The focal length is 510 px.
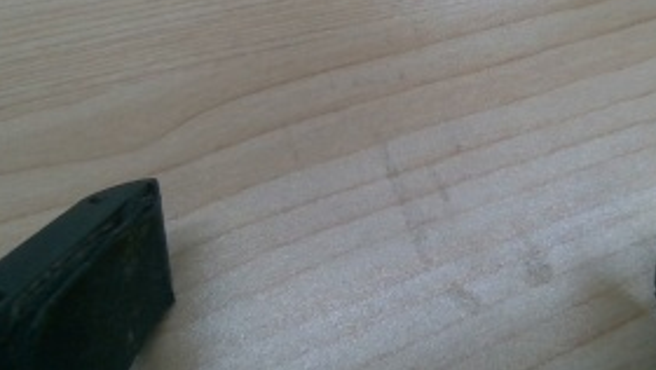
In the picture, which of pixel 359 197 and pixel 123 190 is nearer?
pixel 123 190

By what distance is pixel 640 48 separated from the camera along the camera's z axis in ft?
0.407

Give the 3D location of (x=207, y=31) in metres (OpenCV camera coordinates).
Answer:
(-0.030, -0.038, 0.127)

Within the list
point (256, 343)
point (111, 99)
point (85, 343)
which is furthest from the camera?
point (111, 99)

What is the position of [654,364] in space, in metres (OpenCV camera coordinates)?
(0.061, 0.034, 0.092)

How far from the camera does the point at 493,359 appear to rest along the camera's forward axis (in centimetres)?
9.3

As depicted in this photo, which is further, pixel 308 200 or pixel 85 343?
pixel 308 200

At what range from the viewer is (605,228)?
103 millimetres

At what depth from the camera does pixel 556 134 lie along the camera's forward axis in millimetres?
113

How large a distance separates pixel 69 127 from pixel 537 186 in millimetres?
104

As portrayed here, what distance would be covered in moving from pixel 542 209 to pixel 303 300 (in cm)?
5.3

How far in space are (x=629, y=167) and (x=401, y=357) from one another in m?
0.066

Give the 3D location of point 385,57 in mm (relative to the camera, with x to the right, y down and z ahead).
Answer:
(14, -31, 123)

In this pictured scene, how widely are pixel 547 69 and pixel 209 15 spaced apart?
86 millimetres

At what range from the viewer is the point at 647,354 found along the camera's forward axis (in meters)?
0.093

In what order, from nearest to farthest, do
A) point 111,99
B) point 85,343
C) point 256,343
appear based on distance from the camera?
point 85,343
point 256,343
point 111,99

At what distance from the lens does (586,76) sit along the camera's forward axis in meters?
0.120

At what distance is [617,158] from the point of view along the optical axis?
0.111 metres

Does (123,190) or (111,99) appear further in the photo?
(111,99)

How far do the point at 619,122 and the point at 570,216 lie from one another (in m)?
0.029

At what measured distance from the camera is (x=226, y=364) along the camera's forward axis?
0.308ft

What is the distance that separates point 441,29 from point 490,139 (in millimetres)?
34

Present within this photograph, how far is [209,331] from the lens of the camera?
0.316 feet
